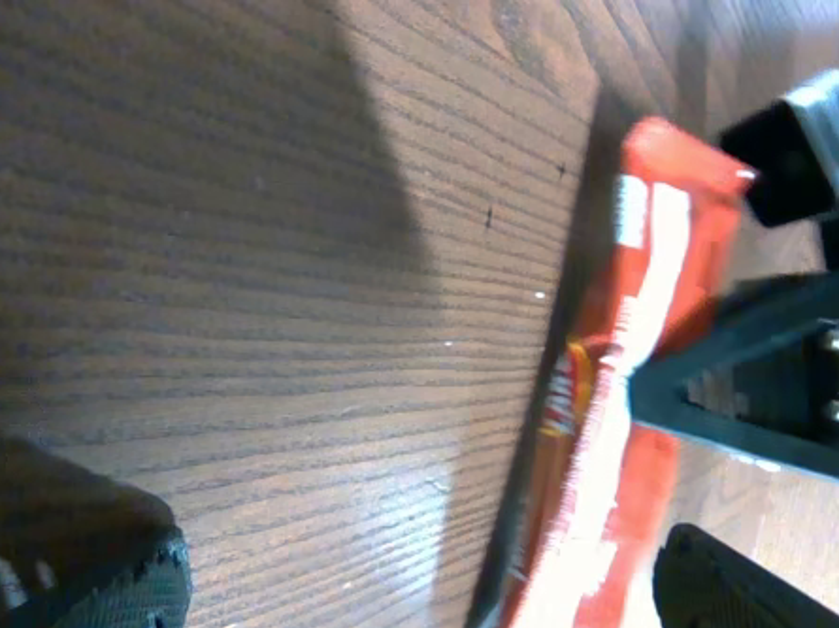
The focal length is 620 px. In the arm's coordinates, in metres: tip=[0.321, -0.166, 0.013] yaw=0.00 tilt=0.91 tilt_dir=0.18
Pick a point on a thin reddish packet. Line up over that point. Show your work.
Thin reddish packet: pixel (604, 468)
Going straight down, the gripper lands at: (271, 486)
Offset right in the picture ≈ 0.101 m
Offset up in the picture ≈ -0.031 m (measured parallel to the ground, though from here the point appears above the landing spot)
Picture right, in the arm's axes = (cos(yaw), sin(yaw)) = (cos(0.00), sin(0.00)) = (1.000, 0.000)
Picture up, in the arm's axes = (-sin(yaw), cos(yaw)) = (0.000, 1.000)
Move = offset right · picture right + offset up · picture up = 0.101 · (1.000, 0.000) + (-0.031) · (0.000, 1.000) = (0.101, -0.031) m
Target = tip + move = (0.321, -0.166) + (0.101, -0.031) = (0.422, -0.197) m
Distance to move = √(0.101² + (-0.031)²) = 0.106 m
Lined up before moving (within 0.02 m)? 0.106 ≥ 0.02, so no
